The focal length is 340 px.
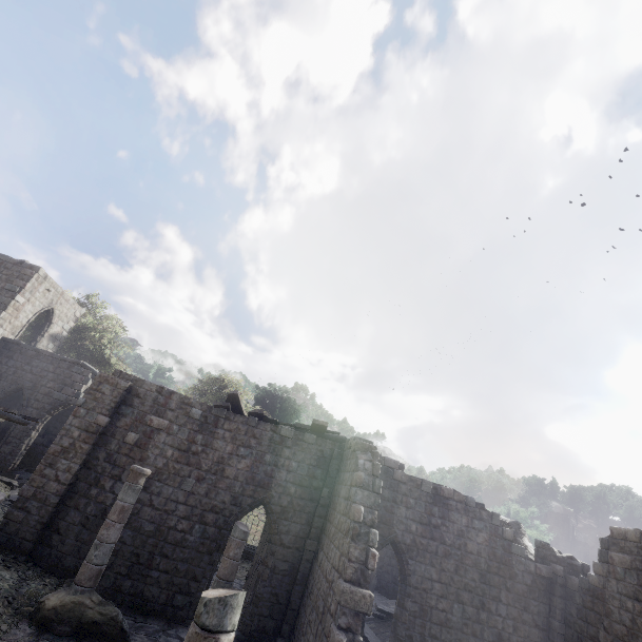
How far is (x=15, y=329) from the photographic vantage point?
68.4ft

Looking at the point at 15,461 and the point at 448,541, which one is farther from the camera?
the point at 15,461

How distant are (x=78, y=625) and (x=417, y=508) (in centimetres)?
1133

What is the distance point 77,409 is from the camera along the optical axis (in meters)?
12.7

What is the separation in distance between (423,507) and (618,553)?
20.8ft

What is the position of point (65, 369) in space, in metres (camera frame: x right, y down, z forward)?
(-15.17, 2.97, 19.91)

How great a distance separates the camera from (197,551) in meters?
11.8

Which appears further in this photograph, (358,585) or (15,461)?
(15,461)

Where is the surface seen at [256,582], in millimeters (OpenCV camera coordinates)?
(-2296, 9349, 11790)

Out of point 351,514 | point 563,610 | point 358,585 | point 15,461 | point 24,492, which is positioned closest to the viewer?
point 358,585

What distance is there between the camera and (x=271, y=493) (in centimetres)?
1294

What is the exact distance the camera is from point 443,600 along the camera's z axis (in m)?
12.3

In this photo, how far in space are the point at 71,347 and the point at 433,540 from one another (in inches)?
1104

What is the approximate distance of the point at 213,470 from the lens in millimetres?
12987

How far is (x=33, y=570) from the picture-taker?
10.5 meters

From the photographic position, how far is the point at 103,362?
1114 inches

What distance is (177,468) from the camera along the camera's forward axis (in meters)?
12.8

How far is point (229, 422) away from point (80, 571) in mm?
6220

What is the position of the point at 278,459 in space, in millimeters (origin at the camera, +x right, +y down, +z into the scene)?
(-1717, 5648, 13529)

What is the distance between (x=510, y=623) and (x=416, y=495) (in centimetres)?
529

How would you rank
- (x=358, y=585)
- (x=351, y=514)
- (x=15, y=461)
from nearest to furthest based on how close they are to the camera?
(x=358, y=585)
(x=351, y=514)
(x=15, y=461)

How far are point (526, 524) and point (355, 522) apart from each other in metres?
66.2
